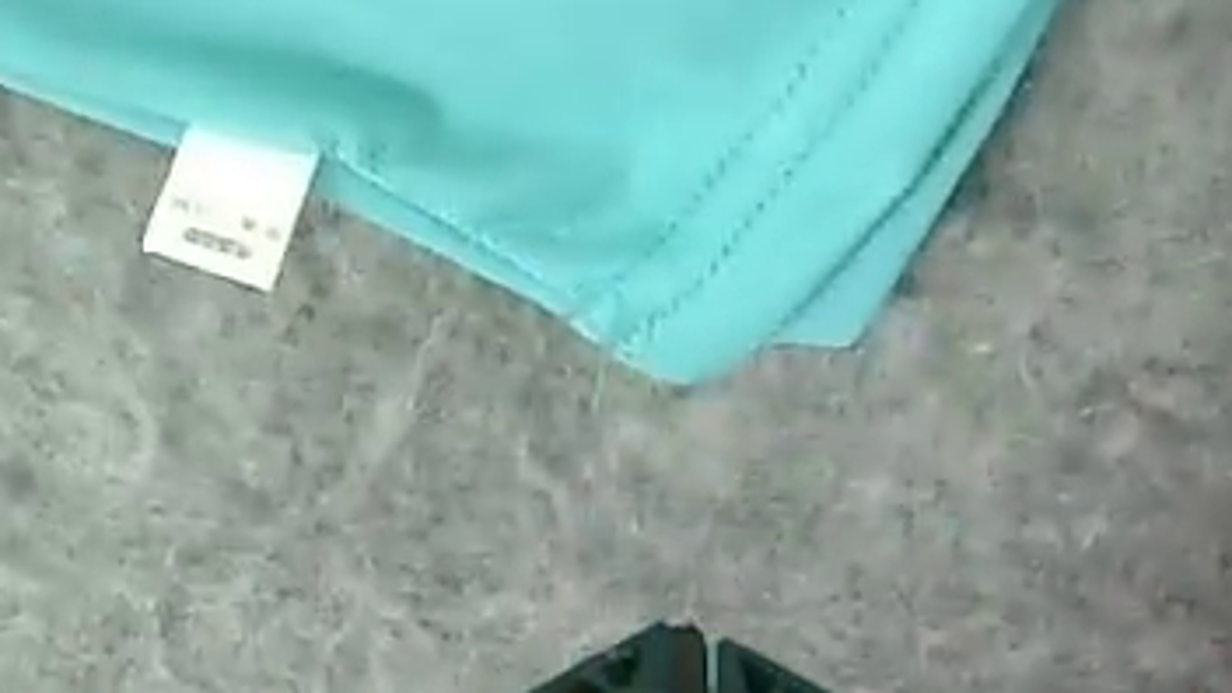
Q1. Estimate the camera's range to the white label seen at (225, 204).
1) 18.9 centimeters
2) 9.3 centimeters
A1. 1) 18.9 centimeters

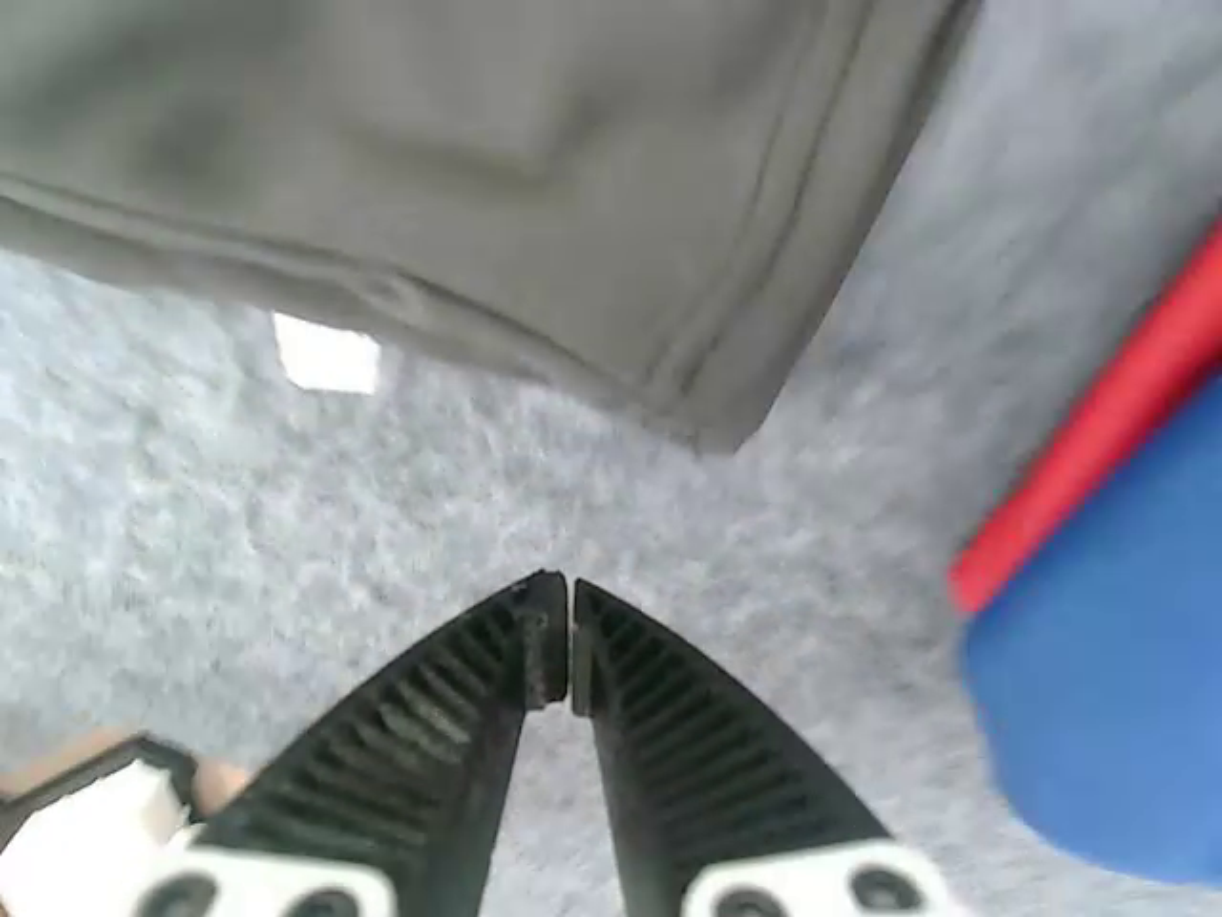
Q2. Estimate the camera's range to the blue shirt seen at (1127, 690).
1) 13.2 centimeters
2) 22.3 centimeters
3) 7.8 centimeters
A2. 1) 13.2 centimeters

